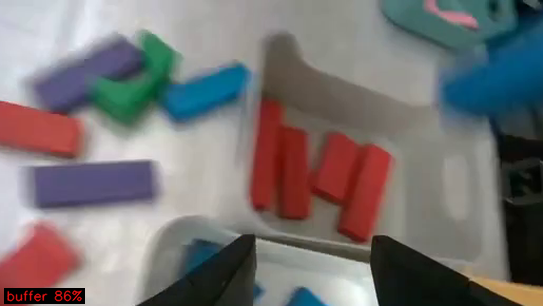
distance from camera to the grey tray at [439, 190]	29.4 centimeters.
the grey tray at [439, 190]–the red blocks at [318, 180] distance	10.7 centimeters.
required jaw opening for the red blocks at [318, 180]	3.2 centimeters.
